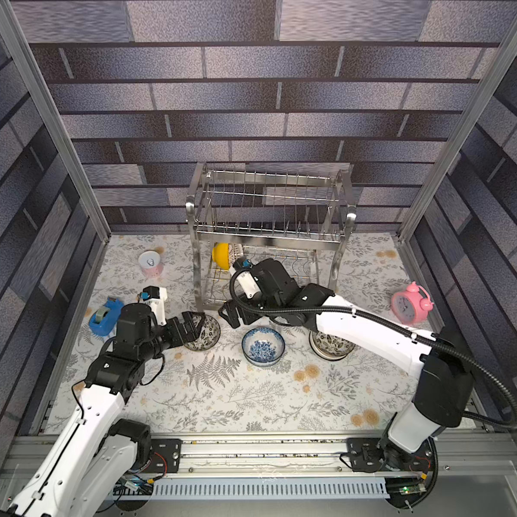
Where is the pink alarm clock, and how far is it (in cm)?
(412, 305), 92.0 cm
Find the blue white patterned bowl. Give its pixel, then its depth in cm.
(262, 347), 90.5 cm
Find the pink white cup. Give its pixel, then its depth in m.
(150, 261), 1.068 m
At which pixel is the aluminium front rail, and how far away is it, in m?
(208, 457), 0.772 m
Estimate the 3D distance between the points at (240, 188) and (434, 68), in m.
0.646
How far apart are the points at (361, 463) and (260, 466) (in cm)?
23.9
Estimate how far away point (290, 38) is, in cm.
78.2
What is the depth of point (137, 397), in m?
0.847
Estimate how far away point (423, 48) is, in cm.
79.6
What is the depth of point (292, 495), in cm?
71.1
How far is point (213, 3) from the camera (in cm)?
72.5
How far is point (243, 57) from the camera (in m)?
0.813
